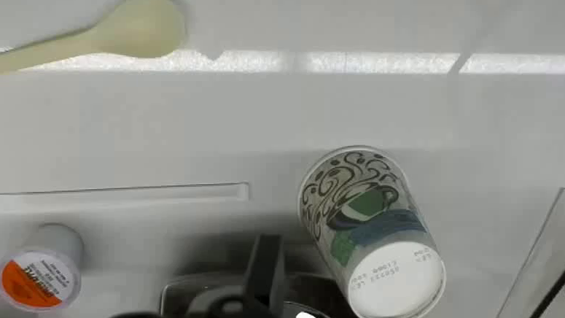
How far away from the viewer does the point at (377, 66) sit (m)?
Approx. 0.365 metres.
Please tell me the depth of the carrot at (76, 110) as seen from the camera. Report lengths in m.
Can't see any carrot.
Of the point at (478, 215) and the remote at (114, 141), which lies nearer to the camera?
Remote not visible.
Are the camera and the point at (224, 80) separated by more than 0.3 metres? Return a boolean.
True
